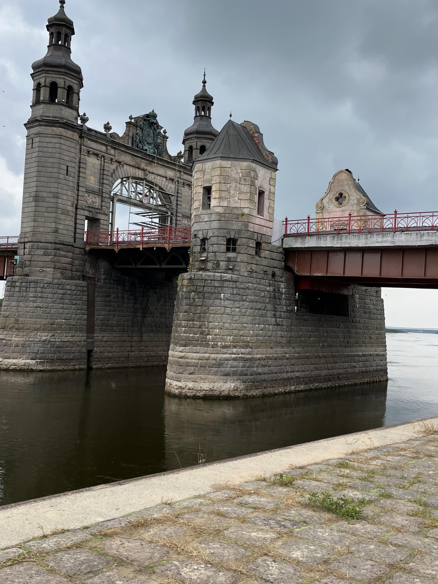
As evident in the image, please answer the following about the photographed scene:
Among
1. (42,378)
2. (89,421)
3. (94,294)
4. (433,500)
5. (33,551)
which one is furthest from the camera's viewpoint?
(94,294)

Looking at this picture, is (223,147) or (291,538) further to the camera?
(223,147)

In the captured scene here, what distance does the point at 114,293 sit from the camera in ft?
131

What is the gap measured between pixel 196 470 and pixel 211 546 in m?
3.37

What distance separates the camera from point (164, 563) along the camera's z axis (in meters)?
5.35

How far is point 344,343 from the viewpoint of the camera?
36.0 metres

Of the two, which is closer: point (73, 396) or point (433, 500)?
point (433, 500)

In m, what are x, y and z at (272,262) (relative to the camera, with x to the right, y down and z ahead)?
(2.73, -1.51, 29.80)

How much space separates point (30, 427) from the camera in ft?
64.9

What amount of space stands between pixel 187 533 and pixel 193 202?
2465 centimetres

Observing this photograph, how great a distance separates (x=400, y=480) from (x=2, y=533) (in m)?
5.66

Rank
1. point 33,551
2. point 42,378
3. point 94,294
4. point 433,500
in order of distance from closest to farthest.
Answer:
point 33,551 < point 433,500 < point 42,378 < point 94,294

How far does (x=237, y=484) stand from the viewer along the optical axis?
327 inches

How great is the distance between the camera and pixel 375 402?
29446 mm

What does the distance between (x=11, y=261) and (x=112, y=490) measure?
3790 centimetres

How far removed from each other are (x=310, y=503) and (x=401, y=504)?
3.85ft

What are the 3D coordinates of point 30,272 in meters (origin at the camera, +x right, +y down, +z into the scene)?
(-11.81, -1.21, 36.00)

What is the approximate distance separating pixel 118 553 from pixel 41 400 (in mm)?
21078

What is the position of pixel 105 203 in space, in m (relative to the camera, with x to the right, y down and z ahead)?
(-7.83, -6.12, 39.67)

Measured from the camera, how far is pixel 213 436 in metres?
19.2

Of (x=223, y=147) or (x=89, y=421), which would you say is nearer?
(x=89, y=421)

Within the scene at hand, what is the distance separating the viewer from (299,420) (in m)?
23.1

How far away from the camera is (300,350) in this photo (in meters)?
31.4
